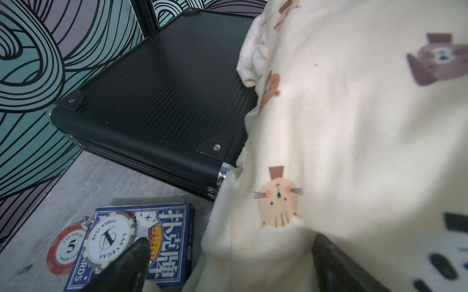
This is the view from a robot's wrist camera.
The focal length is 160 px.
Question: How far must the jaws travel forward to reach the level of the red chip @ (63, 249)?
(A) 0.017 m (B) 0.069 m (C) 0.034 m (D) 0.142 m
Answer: C

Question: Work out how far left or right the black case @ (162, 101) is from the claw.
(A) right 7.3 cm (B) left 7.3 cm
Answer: B

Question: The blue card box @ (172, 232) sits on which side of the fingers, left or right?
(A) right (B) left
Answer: B

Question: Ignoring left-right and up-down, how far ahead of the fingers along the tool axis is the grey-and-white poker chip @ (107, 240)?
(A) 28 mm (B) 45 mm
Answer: A

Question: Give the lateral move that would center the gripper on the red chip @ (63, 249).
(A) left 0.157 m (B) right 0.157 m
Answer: A

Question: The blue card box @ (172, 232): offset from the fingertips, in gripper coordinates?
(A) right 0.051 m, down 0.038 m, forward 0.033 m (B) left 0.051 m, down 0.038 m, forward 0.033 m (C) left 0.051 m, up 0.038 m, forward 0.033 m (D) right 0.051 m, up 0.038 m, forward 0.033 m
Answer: B

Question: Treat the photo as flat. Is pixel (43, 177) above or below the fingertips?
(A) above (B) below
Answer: A

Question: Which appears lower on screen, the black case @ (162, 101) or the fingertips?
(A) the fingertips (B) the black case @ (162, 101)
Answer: A

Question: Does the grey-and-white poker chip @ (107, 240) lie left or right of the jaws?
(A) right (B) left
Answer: B

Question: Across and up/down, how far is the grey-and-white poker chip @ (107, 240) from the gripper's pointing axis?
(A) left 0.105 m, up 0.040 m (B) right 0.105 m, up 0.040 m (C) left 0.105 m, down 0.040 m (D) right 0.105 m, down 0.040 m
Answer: C

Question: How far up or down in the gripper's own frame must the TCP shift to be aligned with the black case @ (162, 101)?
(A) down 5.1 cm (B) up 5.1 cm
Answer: B

